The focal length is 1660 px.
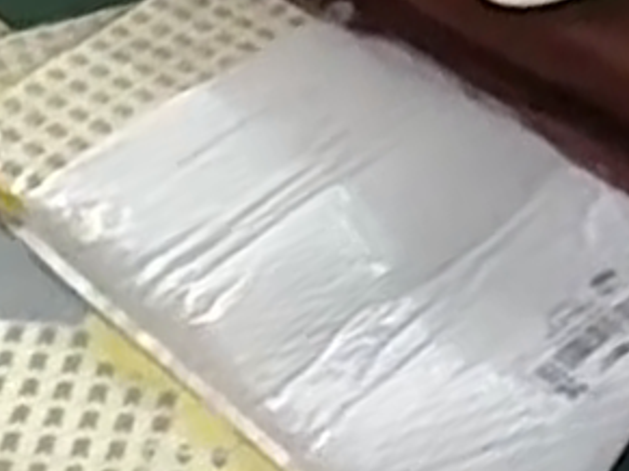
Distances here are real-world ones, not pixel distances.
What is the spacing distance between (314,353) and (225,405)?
0.133ft

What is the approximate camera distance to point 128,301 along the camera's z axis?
26.85 inches

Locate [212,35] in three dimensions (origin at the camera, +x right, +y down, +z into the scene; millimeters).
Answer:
(-48, -95, 792)

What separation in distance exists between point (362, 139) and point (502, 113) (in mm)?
66

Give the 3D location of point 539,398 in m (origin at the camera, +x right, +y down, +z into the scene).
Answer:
(0.085, 0.062, 0.625)

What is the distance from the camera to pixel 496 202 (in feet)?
2.311

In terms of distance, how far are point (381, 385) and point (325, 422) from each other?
0.027 m

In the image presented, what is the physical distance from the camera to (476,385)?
0.635m

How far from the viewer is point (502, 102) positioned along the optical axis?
0.746 m

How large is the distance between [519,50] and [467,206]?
7.1cm

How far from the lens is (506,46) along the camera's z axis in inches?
28.01

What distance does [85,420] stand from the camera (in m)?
0.658

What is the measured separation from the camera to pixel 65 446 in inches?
25.57

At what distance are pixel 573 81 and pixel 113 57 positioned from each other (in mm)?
218

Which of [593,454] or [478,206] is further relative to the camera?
[478,206]

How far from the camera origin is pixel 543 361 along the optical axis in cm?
63.8

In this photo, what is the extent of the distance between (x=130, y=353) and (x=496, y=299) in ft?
0.493

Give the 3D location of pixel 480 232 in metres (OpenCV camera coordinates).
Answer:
(0.070, -0.001, 0.693)

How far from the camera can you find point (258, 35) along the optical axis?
79.4cm
